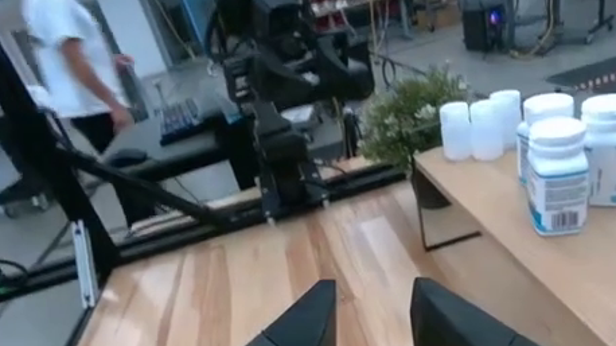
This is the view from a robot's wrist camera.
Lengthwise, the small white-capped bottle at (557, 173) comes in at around 9.3 cm.
